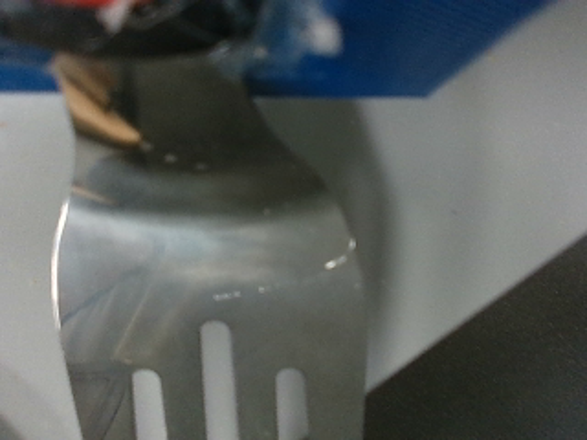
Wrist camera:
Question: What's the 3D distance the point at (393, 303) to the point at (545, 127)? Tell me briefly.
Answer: Estimated: 4.3 cm.

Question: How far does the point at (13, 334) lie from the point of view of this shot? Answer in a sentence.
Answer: I'd estimate 10.6 cm.

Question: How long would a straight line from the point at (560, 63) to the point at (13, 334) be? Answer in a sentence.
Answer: They're about 10.9 cm apart.

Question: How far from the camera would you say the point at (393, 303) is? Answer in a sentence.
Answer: I'd say 11.3 cm.

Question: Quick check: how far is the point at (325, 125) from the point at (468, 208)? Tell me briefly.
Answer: Around 3.2 cm, point to point.

